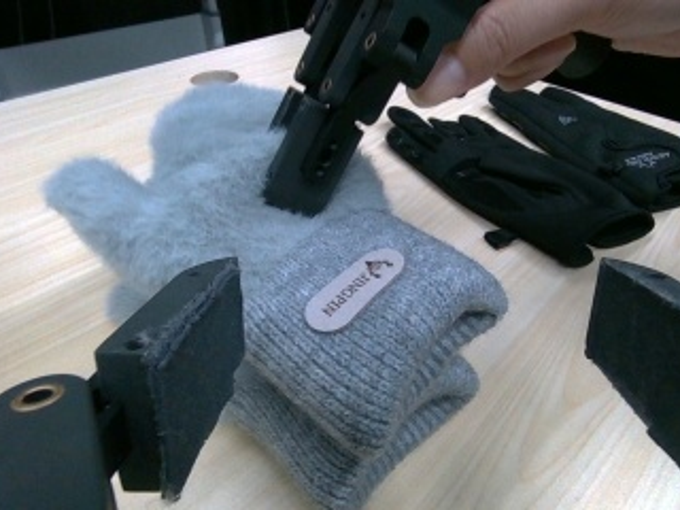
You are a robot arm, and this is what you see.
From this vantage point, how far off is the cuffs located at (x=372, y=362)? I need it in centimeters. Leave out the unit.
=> 12.8
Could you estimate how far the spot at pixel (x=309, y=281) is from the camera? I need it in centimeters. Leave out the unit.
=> 14.8
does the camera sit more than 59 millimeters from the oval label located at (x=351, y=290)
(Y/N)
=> Y
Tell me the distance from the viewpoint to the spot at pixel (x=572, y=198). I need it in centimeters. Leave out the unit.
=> 29.3
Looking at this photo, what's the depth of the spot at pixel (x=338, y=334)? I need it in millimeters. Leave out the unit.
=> 134
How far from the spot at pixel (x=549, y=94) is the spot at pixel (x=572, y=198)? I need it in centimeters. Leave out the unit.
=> 17.5
